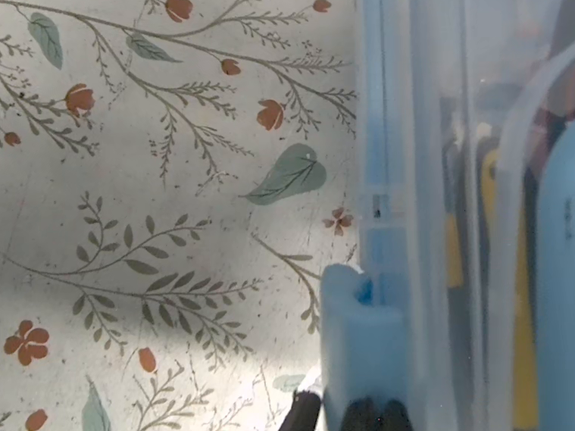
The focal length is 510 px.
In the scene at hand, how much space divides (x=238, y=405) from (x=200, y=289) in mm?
47

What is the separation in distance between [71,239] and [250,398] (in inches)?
3.69

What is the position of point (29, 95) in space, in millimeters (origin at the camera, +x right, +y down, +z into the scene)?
(-102, -48, 225)

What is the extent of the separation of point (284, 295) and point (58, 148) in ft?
0.351

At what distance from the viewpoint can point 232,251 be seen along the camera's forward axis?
21.9 cm

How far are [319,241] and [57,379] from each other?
11.6 cm

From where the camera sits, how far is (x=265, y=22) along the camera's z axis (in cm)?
20.7

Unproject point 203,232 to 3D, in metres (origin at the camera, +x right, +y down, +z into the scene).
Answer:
(-0.032, 0.005, 0.220)

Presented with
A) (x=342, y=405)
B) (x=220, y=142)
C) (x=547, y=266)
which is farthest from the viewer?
(x=220, y=142)

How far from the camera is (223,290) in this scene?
221 mm

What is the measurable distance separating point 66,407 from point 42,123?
10.7 cm

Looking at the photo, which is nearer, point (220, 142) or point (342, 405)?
point (342, 405)

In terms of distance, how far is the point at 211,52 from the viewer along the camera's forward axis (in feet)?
0.694

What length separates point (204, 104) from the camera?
0.214 metres

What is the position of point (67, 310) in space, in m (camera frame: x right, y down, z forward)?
(-0.085, 0.033, 0.232)

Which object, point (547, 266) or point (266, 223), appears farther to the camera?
point (266, 223)

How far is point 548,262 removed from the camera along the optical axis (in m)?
0.083

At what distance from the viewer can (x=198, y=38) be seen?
0.694ft

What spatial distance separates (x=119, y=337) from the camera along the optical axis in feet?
0.753

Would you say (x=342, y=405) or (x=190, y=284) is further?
(x=190, y=284)

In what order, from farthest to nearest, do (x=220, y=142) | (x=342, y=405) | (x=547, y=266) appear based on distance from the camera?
(x=220, y=142), (x=342, y=405), (x=547, y=266)

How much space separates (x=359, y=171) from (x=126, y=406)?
12.9 cm

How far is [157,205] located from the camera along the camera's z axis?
22.2cm
